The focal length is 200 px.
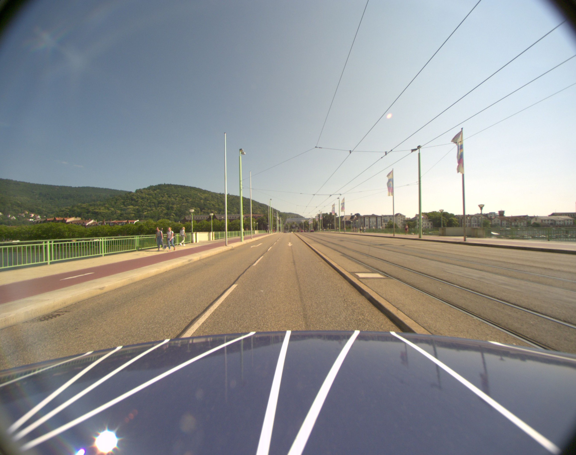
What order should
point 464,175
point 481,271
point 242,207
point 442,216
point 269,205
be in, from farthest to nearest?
1. point 269,205
2. point 442,216
3. point 242,207
4. point 464,175
5. point 481,271

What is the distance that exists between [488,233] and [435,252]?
13.9 m

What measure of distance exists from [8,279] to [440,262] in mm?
15866

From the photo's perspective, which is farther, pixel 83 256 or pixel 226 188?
pixel 226 188

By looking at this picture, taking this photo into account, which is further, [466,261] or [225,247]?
[225,247]

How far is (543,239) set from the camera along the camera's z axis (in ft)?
52.1

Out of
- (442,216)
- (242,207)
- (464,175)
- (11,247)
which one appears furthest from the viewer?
(442,216)

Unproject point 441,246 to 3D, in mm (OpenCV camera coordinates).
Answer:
(12053, 1332, 15962)

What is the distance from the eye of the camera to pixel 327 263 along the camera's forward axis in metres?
8.70

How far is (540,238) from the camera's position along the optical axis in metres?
16.1

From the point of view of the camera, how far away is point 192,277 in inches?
291

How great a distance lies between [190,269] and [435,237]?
2620 centimetres

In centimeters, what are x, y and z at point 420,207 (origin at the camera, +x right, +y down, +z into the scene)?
(1529, -256, 2352)

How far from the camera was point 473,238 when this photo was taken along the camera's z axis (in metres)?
21.1

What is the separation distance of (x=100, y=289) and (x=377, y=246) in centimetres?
1613

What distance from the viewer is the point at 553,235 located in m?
15.3

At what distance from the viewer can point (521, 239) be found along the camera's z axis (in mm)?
17504

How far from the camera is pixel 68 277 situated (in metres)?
6.89

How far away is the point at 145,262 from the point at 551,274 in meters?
15.5

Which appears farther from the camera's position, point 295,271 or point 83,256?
point 83,256

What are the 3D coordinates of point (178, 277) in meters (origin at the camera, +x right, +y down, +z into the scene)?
(-4.11, 1.78, 7.49)

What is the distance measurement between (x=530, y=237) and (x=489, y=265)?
1554 centimetres

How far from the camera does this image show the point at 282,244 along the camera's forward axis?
70.3 feet
